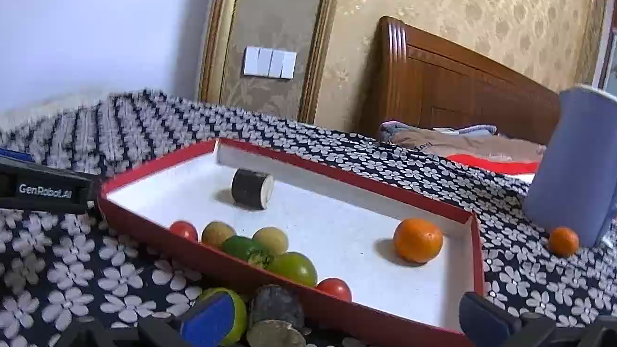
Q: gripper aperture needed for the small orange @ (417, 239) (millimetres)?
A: Roughly 44 mm.
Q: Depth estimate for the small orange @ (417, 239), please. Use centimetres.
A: Around 29.9 cm.
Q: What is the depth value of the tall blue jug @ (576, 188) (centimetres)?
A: Depth: 43.8 cm.
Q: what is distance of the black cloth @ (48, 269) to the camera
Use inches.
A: It's about 7.3 in away.
